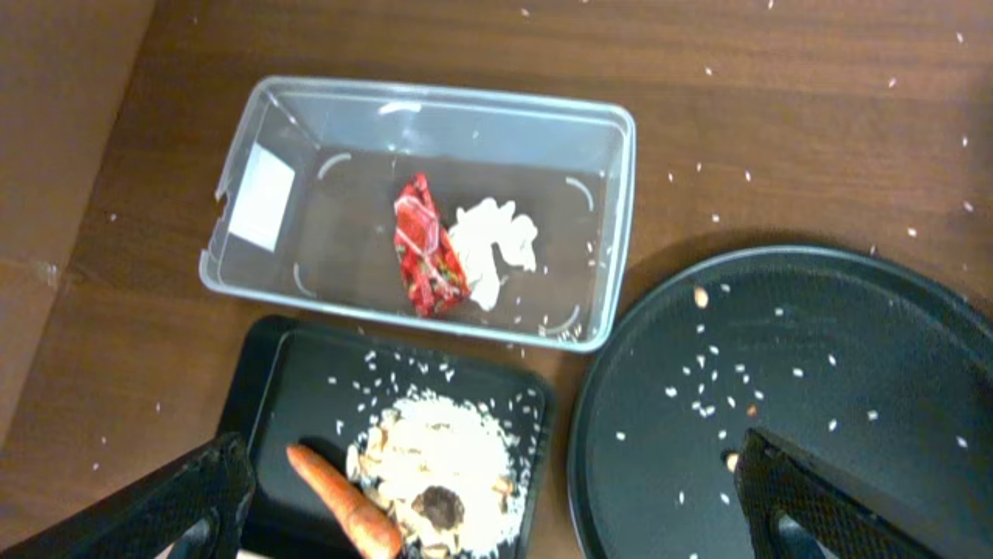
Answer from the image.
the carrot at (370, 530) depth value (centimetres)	39.2
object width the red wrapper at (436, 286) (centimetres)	5.0
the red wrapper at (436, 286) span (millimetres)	115
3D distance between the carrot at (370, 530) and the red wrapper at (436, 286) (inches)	8.0
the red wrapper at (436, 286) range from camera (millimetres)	453
